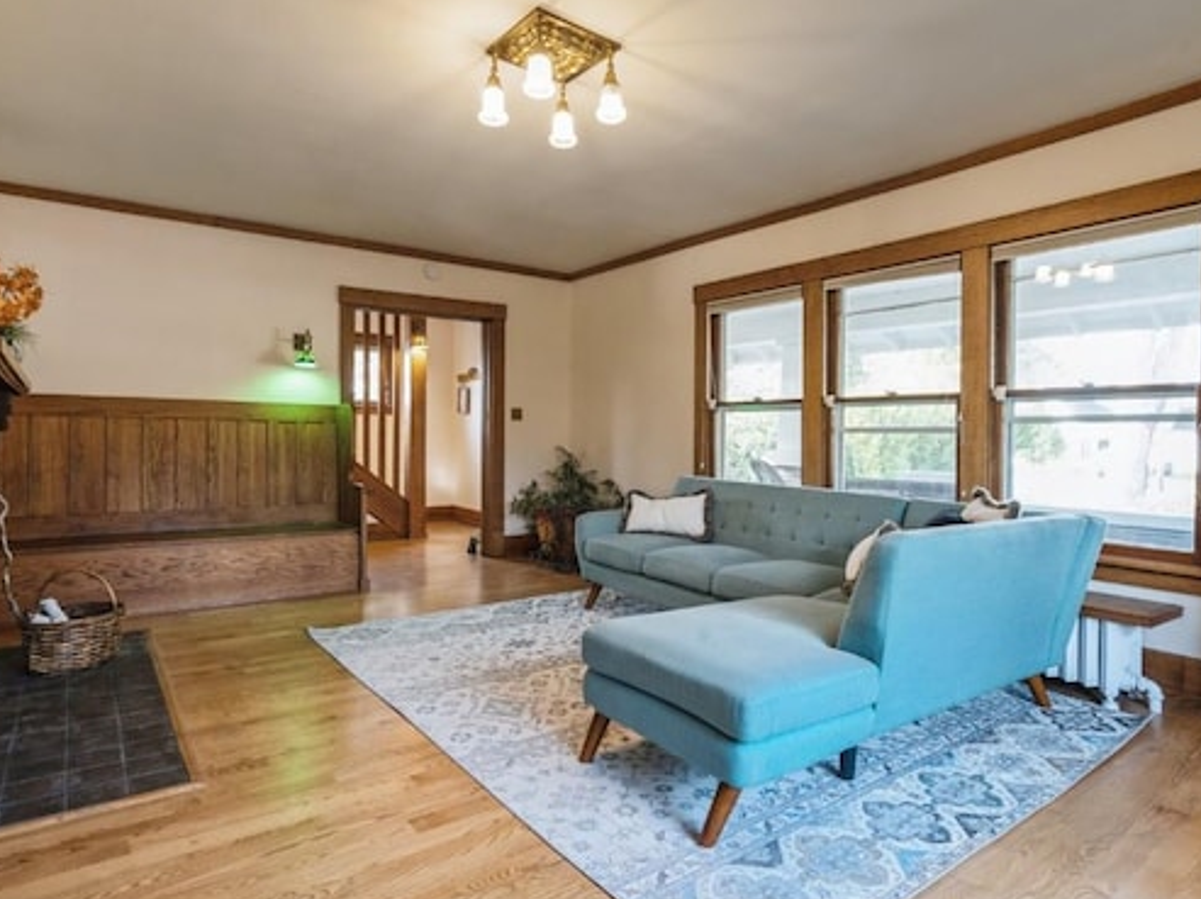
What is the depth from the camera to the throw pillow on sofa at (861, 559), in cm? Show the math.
Edge pixels: (893, 521), (841, 591)
Real size across the line of sight ≈ 38.1 cm
Apparent size = sqrt((893 - 841)^2 + (591 - 521)^2) = 87 px
Focal length ≈ 730 px
Depth = focal length * real size / apparent size = 730 * 38.1 / 87 = 319.7 cm
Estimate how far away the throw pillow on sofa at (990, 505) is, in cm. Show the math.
Edge pixels: (961, 510), (1021, 510)
Real size across the line of sight ≈ 26.3 cm
Apparent size = 1021 - 961 = 60 px
Depth = focal length * real size / apparent size = 730 * 26.3 / 60 = 320.0 cm
